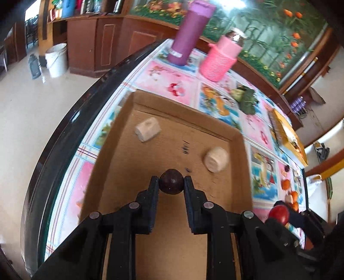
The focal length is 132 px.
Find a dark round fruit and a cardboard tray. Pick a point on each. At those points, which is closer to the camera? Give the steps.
Dark round fruit: pixel (171, 181), depth ≈ 11.6 cm
Cardboard tray: pixel (120, 121), depth ≈ 16.7 cm
Compare the depths: 11.6 < 16.7
Closer: dark round fruit
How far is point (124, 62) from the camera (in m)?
0.267
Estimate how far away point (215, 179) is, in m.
0.196
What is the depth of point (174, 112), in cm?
20.6
